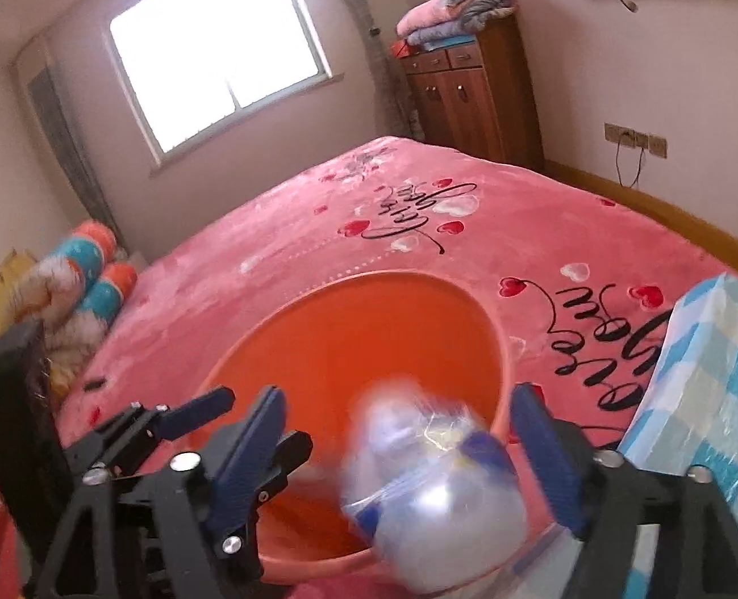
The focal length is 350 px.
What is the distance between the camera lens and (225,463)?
0.082m

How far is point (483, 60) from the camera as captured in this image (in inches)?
52.79

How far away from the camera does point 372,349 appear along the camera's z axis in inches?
11.28

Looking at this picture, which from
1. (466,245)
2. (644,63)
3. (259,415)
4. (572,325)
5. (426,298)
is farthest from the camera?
(644,63)

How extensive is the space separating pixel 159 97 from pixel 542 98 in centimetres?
244.8

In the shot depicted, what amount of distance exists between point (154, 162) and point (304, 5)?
1.511m

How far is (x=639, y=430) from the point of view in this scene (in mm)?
194

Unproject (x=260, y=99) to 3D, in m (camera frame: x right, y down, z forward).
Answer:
(-0.800, -1.407, 2.106)

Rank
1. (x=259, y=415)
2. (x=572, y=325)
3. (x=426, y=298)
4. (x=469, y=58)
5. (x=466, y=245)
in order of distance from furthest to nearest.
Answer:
(x=469, y=58) > (x=466, y=245) > (x=572, y=325) > (x=426, y=298) > (x=259, y=415)

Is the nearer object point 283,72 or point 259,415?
point 259,415

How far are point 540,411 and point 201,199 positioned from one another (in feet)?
8.495

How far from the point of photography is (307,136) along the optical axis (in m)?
2.297

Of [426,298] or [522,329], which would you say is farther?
[522,329]

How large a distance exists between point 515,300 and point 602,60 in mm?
1365

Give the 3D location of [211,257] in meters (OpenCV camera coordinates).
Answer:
(-0.560, -0.146, 1.147)

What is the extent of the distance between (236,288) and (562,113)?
1.691 m

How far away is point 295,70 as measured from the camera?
2.110 meters

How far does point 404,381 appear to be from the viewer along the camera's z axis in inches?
11.25

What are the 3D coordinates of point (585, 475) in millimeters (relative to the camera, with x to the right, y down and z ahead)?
(51, 43, 65)

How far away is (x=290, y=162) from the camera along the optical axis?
7.682 ft

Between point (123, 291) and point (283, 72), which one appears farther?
point (283, 72)

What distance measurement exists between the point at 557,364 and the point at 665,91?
1309mm

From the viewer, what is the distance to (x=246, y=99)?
2.101 meters
